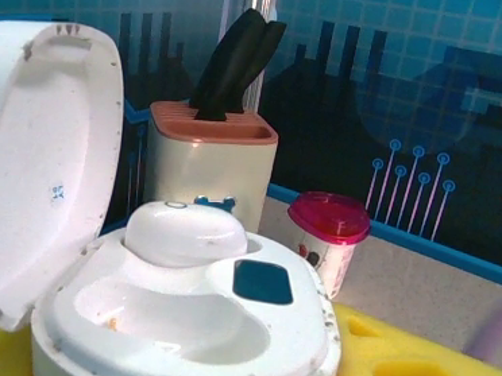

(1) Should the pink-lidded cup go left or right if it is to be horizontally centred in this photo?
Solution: Left
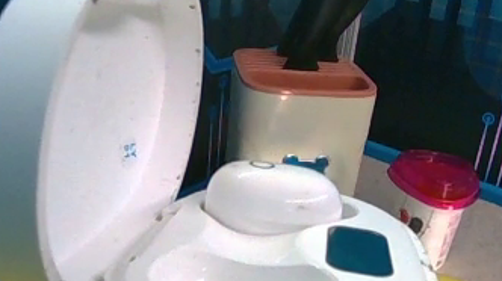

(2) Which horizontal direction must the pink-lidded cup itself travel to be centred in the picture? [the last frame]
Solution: Left
